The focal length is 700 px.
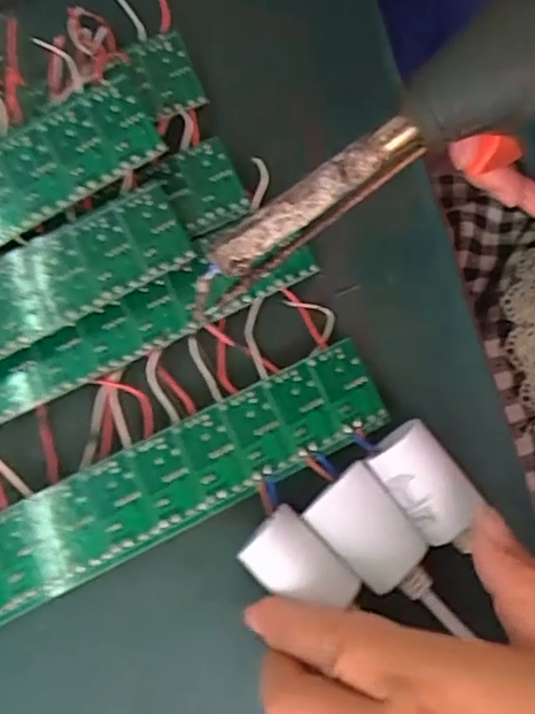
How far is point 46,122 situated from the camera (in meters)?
0.284

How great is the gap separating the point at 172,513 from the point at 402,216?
0.507ft

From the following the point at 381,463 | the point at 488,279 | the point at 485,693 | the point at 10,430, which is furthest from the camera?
the point at 488,279

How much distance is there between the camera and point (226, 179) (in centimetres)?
30.2

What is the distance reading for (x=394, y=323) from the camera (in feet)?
1.027

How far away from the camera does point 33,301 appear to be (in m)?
0.288

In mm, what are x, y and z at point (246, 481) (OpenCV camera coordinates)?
(-7, 48, 292)

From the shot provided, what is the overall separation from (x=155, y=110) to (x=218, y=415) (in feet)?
0.456

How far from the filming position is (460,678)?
217mm

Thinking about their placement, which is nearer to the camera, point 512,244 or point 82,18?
point 82,18

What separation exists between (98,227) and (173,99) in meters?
0.072

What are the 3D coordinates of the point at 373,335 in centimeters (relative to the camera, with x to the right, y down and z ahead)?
(4.8, -1.1, 31.3)

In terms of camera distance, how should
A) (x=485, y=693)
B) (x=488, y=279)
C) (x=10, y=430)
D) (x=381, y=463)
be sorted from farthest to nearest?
1. (x=488, y=279)
2. (x=10, y=430)
3. (x=381, y=463)
4. (x=485, y=693)

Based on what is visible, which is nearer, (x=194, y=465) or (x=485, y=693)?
(x=485, y=693)

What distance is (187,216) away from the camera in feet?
0.992

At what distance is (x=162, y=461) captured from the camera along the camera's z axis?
0.965 ft

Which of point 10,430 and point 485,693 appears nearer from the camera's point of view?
point 485,693

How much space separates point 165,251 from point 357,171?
3.60 inches

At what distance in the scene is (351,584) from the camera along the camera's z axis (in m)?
0.274

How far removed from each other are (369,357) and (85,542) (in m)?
0.137

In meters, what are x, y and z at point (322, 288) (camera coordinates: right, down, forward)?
(0.024, -0.031, 0.307)

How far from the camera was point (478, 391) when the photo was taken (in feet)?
1.029

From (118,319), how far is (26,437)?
0.061m
